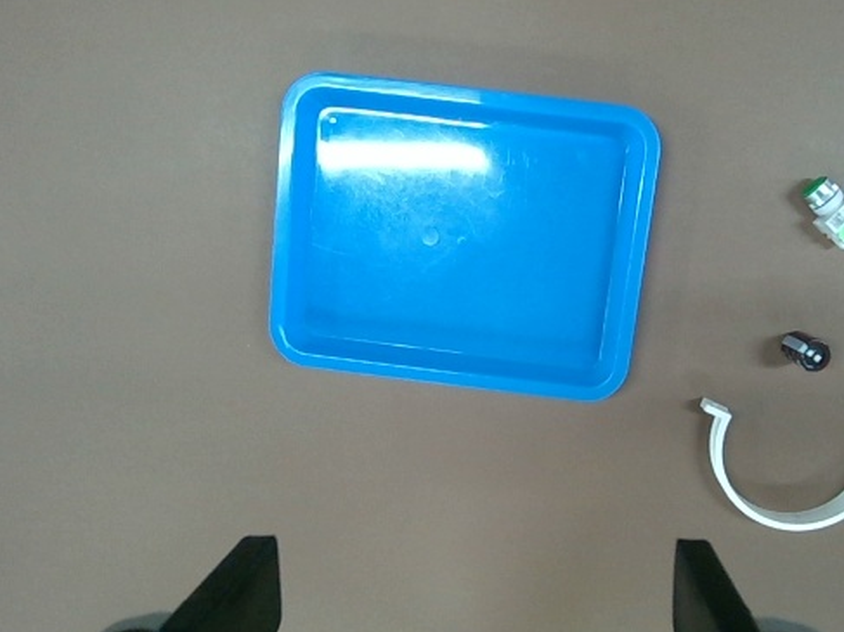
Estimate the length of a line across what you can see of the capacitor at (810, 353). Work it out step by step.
True size ≈ 4.3 cm
Edge pixels: (782, 339), (827, 361)
Apparent size = √((827 - 782)² + (361 - 339)²) = 50 px
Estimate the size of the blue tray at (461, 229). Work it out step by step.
True size ≈ 33.4 cm
Edge pixels: (275, 213), (643, 258)
Apparent size = √((643 - 275)² + (258 - 213)²) = 371 px
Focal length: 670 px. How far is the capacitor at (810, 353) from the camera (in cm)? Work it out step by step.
Distance = focal length · true size / apparent size = 670 · 4.3 / 50 = 57.6 cm
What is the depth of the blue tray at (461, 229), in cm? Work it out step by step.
Distance = focal length · true size / apparent size = 670 · 33.4 / 371 = 60.3 cm
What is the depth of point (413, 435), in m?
0.66
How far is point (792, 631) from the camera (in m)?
0.68
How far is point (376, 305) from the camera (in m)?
0.64
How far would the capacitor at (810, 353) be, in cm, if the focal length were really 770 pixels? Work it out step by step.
Distance = focal length · true size / apparent size = 770 · 4.3 / 50 = 66.2 cm
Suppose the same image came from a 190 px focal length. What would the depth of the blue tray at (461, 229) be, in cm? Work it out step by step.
Distance = focal length · true size / apparent size = 190 · 33.4 / 371 = 17.1 cm
